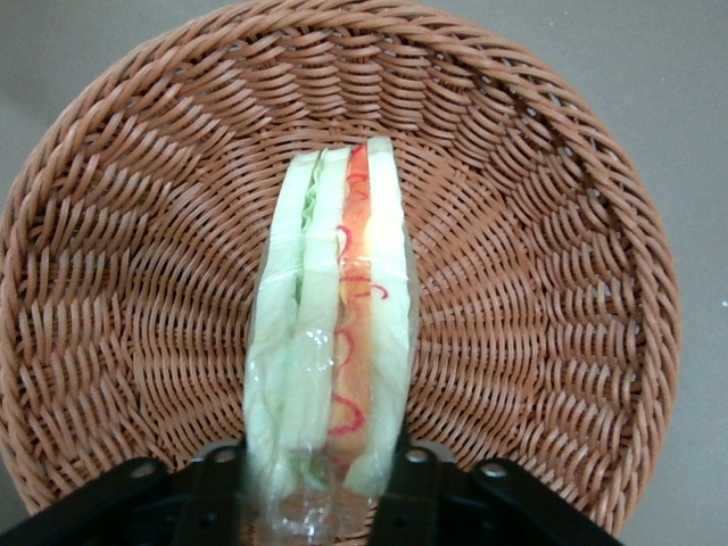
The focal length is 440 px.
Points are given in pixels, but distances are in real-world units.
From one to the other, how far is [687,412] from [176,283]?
11.35 inches

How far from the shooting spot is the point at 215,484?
10.4 centimetres

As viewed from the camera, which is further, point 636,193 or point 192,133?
point 192,133

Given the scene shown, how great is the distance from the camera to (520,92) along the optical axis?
17.3 centimetres

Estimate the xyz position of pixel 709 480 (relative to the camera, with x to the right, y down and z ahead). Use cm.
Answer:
(19.5, 11.5, 25.1)

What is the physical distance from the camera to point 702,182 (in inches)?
9.27

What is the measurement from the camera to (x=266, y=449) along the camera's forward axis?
4.58 inches

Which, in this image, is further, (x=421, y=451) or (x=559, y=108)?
(x=559, y=108)

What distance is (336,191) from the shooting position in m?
0.174

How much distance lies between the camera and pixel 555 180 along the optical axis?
192 mm

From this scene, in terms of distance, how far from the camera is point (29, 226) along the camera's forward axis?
0.597ft

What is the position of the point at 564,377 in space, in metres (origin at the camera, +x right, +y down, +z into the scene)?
(0.098, 0.049, 0.218)

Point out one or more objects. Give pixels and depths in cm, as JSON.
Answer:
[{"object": "sandwich", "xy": [330, 353], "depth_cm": 12.6}]

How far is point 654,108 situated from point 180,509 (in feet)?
0.902

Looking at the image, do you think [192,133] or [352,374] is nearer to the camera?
[352,374]

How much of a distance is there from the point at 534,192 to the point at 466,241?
39 millimetres

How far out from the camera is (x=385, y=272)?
0.471 feet

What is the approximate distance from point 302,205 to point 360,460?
0.318 ft
